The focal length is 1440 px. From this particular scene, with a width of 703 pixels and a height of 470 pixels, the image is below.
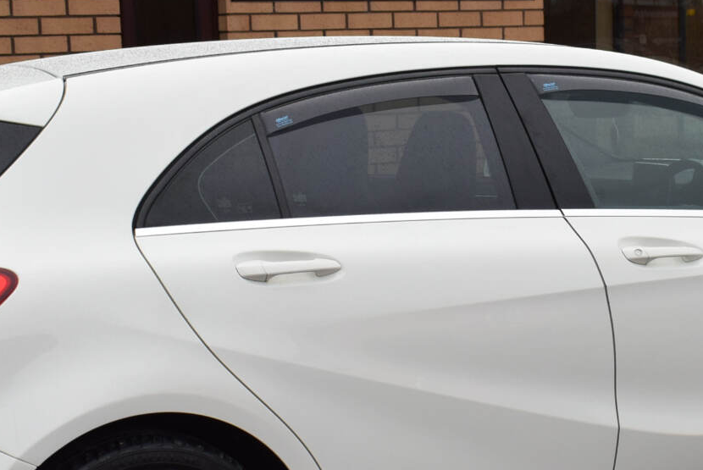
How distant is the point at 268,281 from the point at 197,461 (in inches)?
17.5

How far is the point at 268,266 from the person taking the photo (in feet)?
11.2

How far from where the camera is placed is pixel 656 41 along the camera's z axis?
28.4ft

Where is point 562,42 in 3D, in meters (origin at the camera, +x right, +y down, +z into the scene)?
(1.23, -1.11, 8.35)

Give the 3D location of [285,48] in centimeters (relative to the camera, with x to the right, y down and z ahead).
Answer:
(-17, -48, 377)

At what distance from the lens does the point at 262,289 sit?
11.1ft

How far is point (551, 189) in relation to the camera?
150 inches

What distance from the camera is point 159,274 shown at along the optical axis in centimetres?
331

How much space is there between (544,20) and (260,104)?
15.9ft

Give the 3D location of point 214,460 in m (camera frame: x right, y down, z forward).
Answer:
(-0.32, 0.52, 3.35)

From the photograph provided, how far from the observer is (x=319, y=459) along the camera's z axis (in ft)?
11.3

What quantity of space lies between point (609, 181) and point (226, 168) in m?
1.09

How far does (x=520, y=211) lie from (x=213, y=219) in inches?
32.6

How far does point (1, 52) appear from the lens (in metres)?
6.97

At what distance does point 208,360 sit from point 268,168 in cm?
51

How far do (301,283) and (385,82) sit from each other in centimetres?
65

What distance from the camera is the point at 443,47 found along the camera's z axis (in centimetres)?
391

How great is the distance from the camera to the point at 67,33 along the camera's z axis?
710cm
